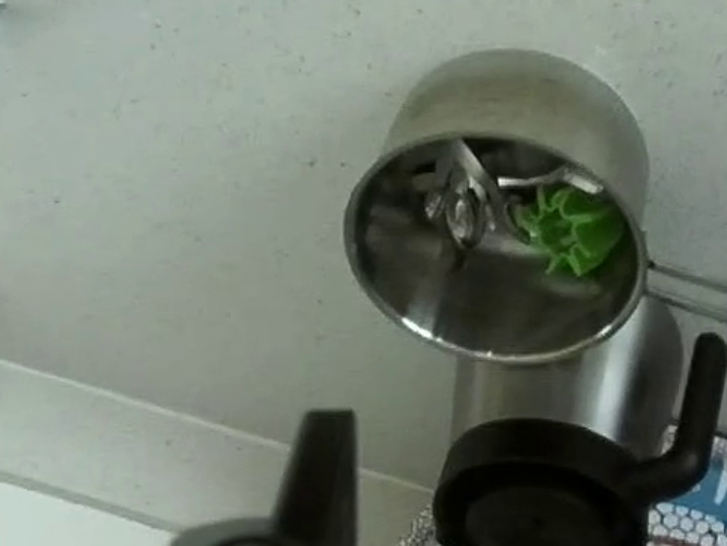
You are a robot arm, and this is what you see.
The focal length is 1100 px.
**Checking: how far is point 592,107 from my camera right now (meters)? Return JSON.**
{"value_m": 0.505}

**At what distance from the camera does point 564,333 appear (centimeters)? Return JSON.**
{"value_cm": 50.8}

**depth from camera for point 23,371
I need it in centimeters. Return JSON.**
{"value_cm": 85.1}

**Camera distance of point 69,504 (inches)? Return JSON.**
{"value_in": 31.9}

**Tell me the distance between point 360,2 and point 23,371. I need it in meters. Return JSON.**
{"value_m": 0.453}

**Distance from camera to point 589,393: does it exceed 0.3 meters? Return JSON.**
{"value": true}

